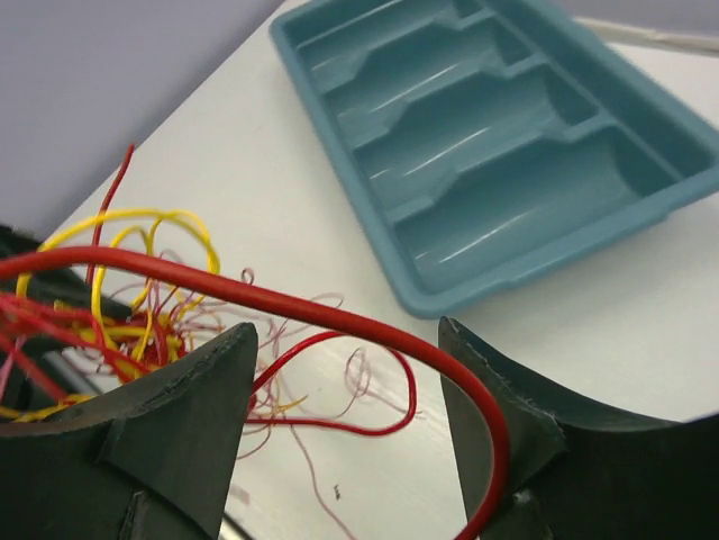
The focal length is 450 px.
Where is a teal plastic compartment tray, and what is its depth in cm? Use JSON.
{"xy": [430, 141], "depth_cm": 51.9}
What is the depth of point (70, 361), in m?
0.512
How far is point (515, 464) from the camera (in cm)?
7.5
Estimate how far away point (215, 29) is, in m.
0.757
